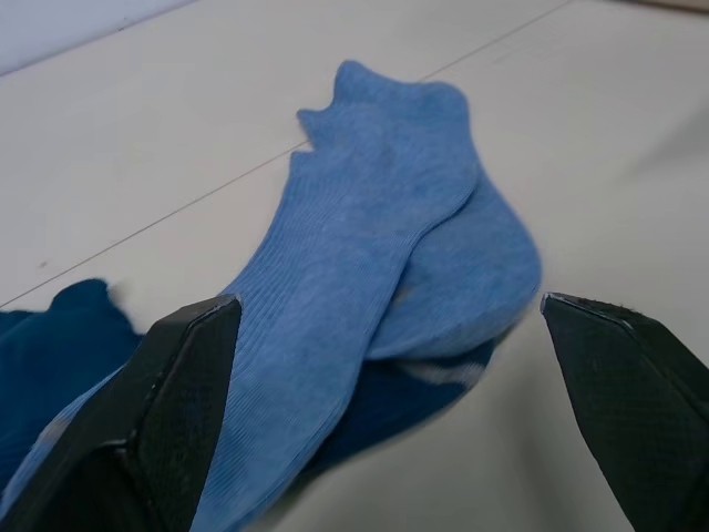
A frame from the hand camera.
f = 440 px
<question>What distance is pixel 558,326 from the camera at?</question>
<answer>About 0.09 metres.</answer>
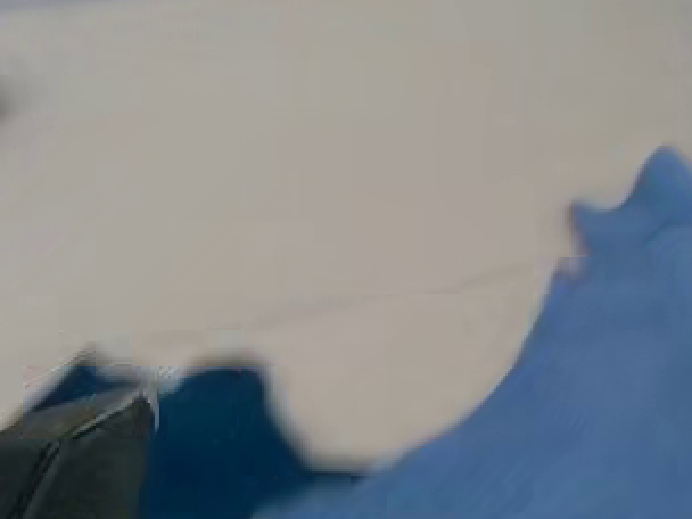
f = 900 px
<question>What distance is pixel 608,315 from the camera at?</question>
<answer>About 0.28 metres.</answer>
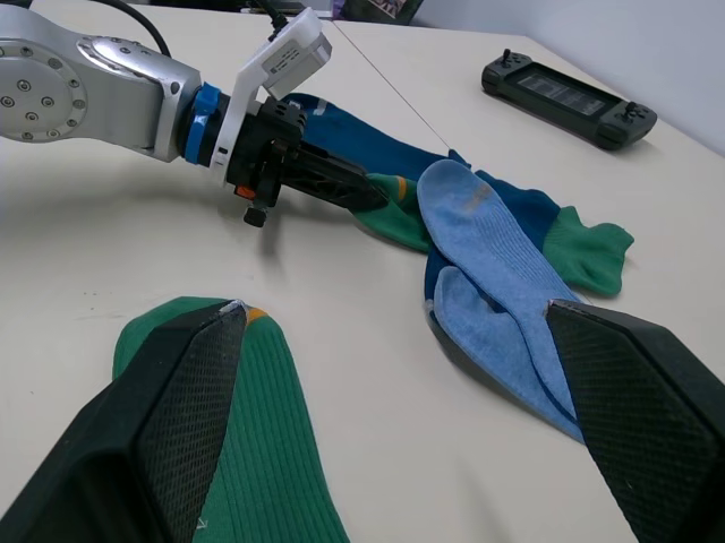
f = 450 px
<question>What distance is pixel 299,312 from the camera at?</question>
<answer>About 0.26 metres.</answer>
